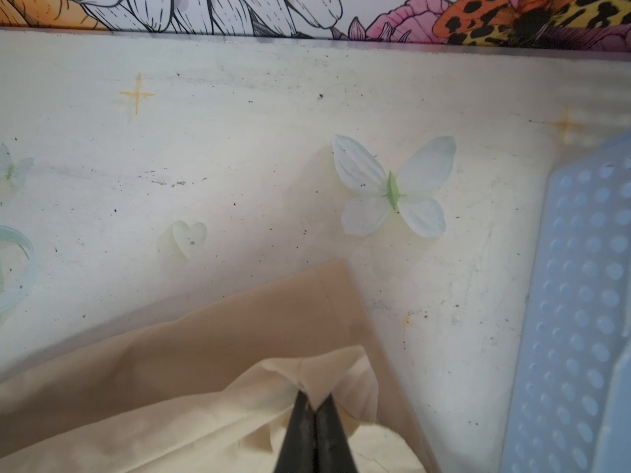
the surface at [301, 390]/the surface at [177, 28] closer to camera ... surface at [301, 390]
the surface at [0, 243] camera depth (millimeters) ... 262
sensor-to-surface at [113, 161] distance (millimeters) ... 255
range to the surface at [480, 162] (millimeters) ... 227
